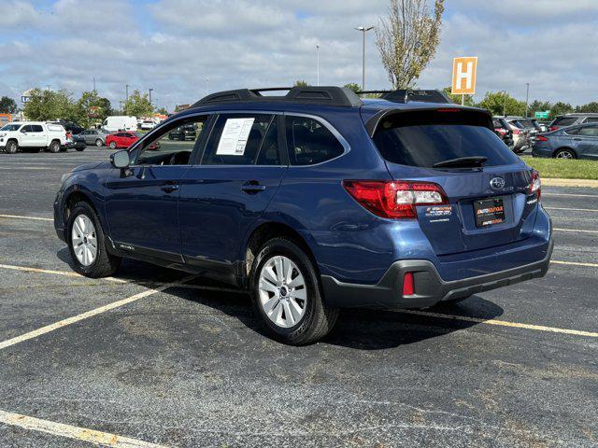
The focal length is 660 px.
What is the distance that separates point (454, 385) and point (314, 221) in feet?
4.51

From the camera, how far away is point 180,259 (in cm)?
564

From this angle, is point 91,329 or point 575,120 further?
point 575,120

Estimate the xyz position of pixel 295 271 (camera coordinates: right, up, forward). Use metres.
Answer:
(-0.02, -0.33, 4.66)

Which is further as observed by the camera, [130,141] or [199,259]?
[130,141]

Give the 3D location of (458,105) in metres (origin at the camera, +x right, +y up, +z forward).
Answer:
(1.15, 0.86, 4.77)

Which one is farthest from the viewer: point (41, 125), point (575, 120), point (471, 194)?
point (41, 125)

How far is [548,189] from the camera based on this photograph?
16891 mm

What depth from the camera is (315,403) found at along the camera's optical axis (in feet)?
12.4

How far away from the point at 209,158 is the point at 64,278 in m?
2.50

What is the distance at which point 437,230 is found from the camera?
165 inches

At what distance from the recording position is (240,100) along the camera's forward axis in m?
5.46

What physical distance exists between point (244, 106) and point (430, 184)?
188cm

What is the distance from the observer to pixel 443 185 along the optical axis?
422 centimetres

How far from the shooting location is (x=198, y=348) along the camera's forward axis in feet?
15.4

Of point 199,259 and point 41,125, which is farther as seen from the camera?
point 41,125

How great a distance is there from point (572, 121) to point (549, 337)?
25.4m

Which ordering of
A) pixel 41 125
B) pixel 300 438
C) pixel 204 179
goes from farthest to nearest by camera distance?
pixel 41 125, pixel 204 179, pixel 300 438

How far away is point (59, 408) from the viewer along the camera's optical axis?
370cm

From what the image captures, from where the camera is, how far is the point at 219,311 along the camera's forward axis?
5.69 m

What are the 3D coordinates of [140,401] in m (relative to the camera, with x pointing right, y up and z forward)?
(-0.91, -1.02, 3.78)

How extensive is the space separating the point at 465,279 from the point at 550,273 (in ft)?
10.6

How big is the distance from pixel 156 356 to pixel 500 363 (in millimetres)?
2341
